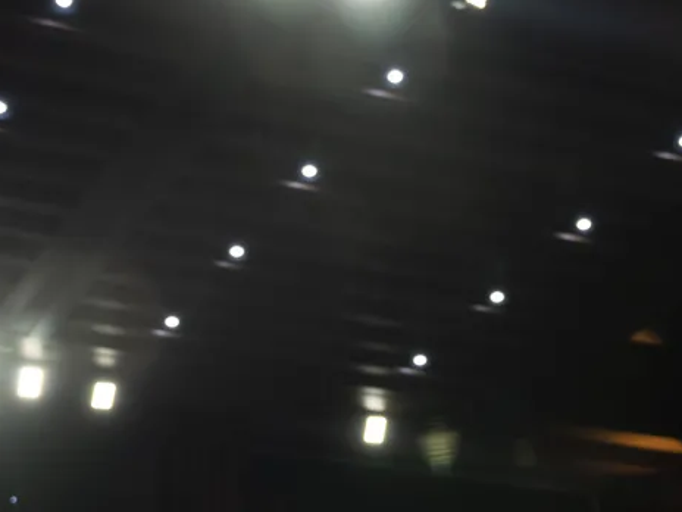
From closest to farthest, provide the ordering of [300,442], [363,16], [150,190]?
[363,16] < [150,190] < [300,442]

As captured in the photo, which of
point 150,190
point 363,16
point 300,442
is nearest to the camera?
point 363,16

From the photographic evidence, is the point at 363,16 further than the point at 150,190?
No

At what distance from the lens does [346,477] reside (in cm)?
1196

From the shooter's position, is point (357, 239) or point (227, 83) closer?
point (227, 83)

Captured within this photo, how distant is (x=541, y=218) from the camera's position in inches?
370

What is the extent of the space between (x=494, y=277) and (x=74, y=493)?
349 centimetres

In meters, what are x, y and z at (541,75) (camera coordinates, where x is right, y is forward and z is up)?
(1.01, 8.11, 0.90)

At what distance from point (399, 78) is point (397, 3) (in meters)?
0.91

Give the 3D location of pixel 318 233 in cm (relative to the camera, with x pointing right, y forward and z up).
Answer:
(-13, 946, 13)

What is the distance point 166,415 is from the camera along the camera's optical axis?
11.5 m

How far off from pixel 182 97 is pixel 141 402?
12.1 ft

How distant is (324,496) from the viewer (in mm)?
11886

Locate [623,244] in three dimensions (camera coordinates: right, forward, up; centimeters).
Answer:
(170, 973, 7)

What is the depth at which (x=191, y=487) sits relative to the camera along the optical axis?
11.5 m

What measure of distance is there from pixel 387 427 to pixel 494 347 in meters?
1.33

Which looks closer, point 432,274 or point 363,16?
point 363,16

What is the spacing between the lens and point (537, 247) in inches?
381

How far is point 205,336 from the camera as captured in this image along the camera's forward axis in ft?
34.6

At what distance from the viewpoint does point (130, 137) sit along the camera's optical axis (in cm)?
853

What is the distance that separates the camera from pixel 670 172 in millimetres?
8980

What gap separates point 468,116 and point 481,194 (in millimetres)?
817

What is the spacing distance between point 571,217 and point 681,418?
2.94 meters
